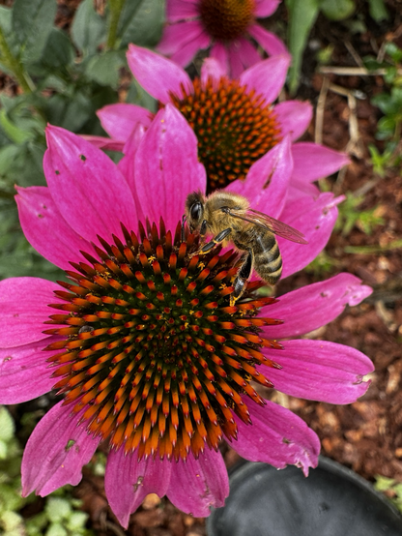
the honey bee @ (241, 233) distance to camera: 8.9 cm
